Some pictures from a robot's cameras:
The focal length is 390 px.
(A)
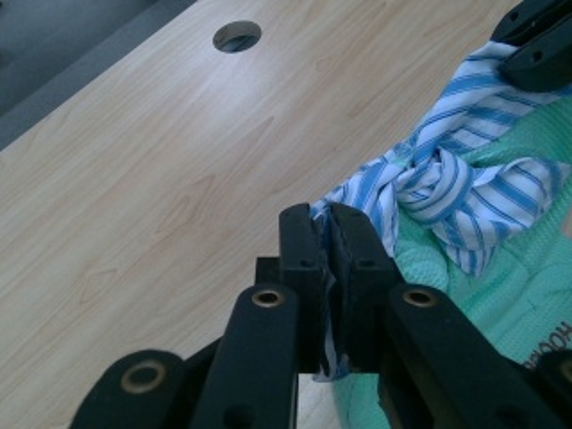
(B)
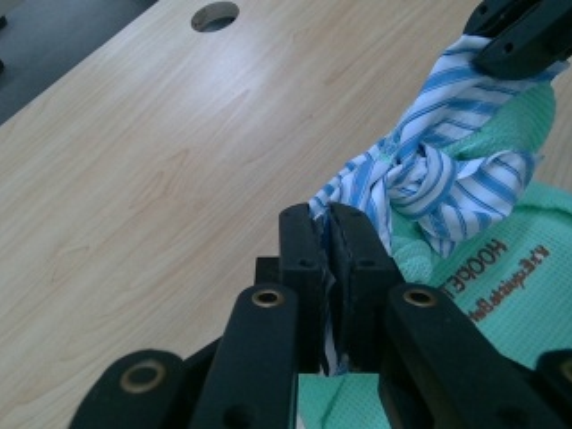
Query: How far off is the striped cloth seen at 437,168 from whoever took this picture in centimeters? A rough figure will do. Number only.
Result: 14
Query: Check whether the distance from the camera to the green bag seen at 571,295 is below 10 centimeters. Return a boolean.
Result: False
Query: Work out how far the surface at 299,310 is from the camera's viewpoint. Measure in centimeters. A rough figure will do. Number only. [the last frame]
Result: 8
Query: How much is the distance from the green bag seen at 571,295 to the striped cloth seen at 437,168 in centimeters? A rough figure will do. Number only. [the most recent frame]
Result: 12
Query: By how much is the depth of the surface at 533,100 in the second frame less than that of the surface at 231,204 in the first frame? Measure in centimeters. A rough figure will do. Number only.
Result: 15
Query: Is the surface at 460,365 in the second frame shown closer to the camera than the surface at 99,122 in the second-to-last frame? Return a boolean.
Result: True
